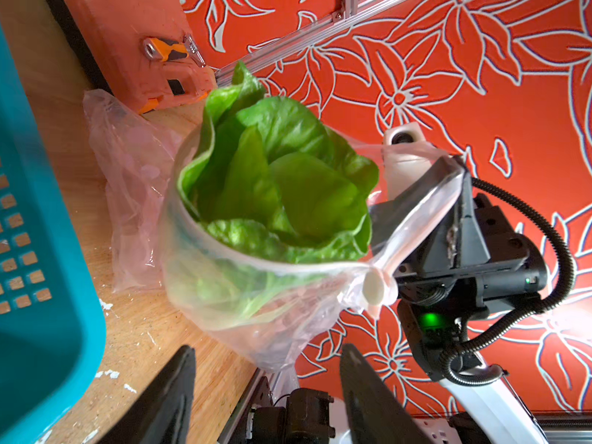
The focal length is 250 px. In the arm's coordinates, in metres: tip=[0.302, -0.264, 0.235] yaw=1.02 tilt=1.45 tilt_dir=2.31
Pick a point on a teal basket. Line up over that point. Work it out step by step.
Teal basket: pixel (7, 319)
Spot straight below the gripper: (64, 388)
Offset right in the picture ~ -0.025 m
Offset up in the picture ~ 0.031 m
Picture right, in the arm's axes = (cos(yaw), sin(yaw)) = (cos(1.02), sin(1.02)) = (0.523, 0.852)
Picture up, in the arm's axes = (-sin(yaw), cos(yaw)) = (-0.852, 0.523)
Move = offset right * picture right + offset up * picture up = -0.025 * (0.523, 0.852) + 0.031 * (-0.852, 0.523) = (-0.039, -0.005) m
Goal = tip + move = (0.302, -0.264) + (-0.039, -0.005) = (0.263, -0.269) m
Distance to move = sqrt((-0.039)**2 + (-0.005)**2) = 0.039 m
Lined up to begin with (within 0.02 m)? 0.039 >= 0.02, so no
